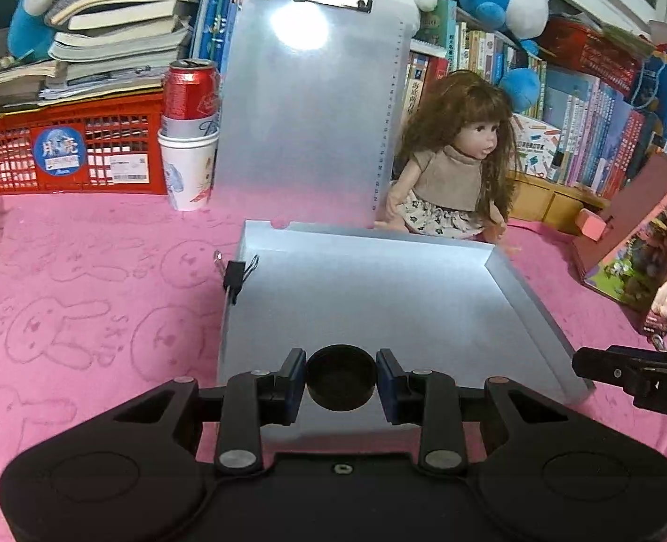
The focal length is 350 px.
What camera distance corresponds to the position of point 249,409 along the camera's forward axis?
0.078 m

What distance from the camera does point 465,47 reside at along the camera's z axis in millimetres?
452

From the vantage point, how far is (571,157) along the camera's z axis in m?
0.521

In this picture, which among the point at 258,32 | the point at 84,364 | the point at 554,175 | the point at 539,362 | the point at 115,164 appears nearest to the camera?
the point at 84,364

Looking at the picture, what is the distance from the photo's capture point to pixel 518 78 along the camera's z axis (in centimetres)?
43.8

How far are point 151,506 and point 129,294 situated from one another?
0.936ft

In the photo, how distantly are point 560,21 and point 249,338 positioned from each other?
2.487 ft

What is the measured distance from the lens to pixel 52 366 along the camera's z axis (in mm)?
201

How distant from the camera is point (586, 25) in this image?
396 millimetres

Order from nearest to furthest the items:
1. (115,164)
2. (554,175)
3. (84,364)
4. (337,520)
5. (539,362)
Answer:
(337,520) → (84,364) → (539,362) → (115,164) → (554,175)

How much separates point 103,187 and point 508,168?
0.587m

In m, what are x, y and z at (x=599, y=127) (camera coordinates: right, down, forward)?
(0.527, -0.289, 0.506)

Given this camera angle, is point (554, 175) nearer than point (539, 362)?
No

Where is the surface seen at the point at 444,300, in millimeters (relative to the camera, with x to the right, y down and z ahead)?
(114, 30, 346)

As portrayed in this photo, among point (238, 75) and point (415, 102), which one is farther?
point (415, 102)

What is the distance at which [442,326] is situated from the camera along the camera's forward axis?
1.035 ft

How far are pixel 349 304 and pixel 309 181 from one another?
0.185 m

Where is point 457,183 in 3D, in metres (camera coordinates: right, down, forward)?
(0.166, -0.118, 0.442)

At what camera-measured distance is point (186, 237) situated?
14.42 inches

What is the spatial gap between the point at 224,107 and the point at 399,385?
1.312ft

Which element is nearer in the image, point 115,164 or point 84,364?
point 84,364

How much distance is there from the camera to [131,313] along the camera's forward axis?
264mm

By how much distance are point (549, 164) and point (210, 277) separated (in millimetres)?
574
